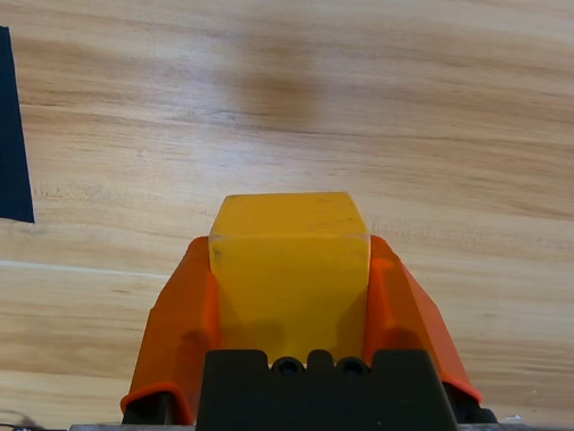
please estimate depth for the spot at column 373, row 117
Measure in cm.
about 22.8 cm
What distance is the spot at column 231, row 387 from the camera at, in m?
about 0.075 m
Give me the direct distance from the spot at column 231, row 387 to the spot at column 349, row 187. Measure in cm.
about 18.1 cm
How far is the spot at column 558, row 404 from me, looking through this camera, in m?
about 0.336 m
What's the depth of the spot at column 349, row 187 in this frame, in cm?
about 24.5 cm
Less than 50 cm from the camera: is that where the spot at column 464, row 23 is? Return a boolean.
true
